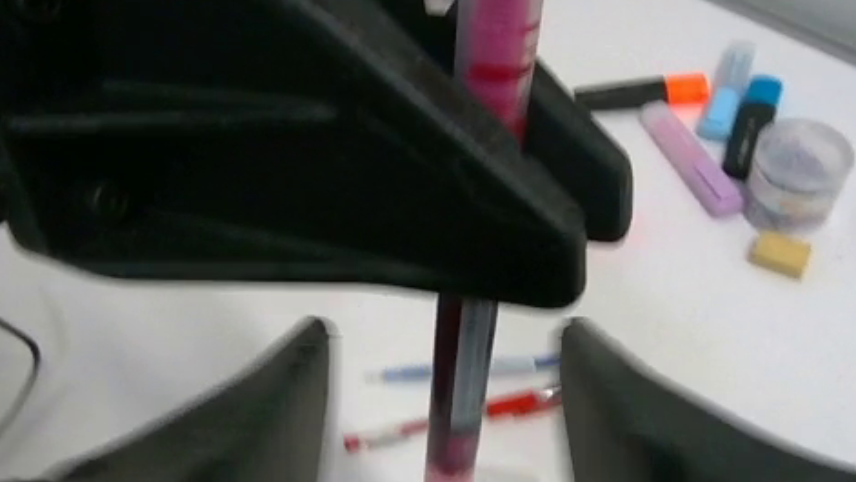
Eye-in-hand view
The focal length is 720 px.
Operator: Please find the distance between the red pen located at (527,402) and the gripper's fingertips. [meters] Use a full sentence.
Robot: Distance from the claw tips to the red pen located at (527,402) is estimated at 0.280 m.
Operator: Please find the distance between the eraser located at (782,255) and the gripper's fingertips. [meters] Use a full sentence.
Robot: Distance from the claw tips to the eraser located at (782,255) is estimated at 0.373 m.
